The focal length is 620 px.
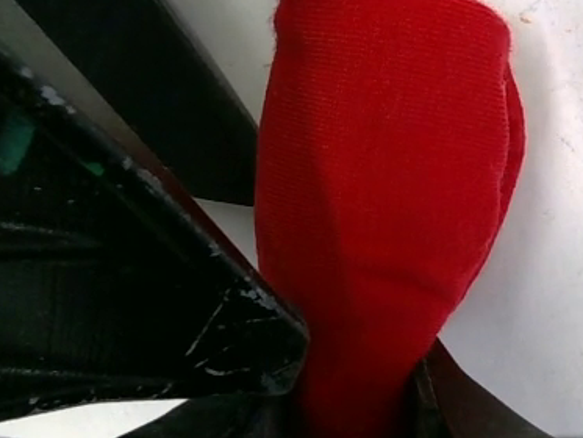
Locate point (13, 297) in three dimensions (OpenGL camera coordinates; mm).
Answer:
(-32, -9, -76)

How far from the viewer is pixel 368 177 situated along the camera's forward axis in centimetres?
9.7

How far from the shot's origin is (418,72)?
93mm

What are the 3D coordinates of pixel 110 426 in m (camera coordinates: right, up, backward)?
(-0.052, -0.060, -0.183)

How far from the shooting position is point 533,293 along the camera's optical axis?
0.141 metres

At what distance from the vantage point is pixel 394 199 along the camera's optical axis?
9.8 centimetres

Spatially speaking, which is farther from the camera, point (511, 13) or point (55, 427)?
point (55, 427)

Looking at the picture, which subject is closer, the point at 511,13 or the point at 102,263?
the point at 102,263

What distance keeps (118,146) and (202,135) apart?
66 mm

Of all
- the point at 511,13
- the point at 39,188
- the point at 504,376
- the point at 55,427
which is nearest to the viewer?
the point at 39,188

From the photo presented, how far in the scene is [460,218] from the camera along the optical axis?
0.100 m

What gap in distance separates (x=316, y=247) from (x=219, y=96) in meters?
0.045

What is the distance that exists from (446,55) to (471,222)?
0.027 m

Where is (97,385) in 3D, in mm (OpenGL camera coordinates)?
(-25, -22, -84)

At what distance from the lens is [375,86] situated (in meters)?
0.094

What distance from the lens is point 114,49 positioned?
0.124 m

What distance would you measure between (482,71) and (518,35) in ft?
0.120

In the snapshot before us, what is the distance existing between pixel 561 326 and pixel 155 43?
111mm

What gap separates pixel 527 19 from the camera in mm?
121

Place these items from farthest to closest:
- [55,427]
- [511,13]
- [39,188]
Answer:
[55,427] → [511,13] → [39,188]

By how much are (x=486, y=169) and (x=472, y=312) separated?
5.9cm

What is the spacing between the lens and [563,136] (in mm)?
127

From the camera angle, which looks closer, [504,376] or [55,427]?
[504,376]
